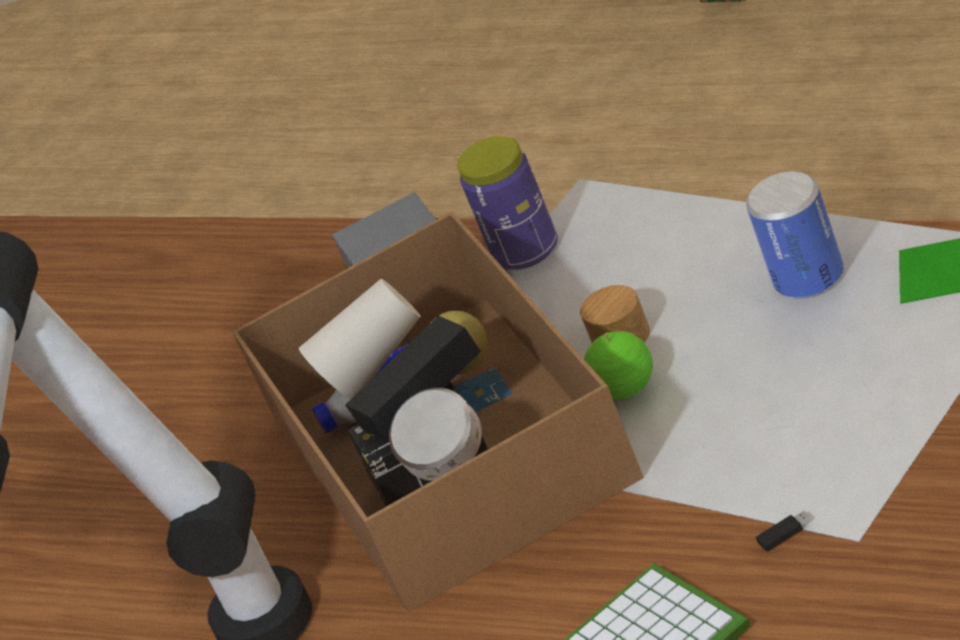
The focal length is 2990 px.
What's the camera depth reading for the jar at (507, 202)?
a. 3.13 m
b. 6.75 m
a
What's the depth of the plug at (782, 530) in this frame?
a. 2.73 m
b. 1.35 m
a
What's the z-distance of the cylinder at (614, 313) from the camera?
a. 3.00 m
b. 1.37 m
a
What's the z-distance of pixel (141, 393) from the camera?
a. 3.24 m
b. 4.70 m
a
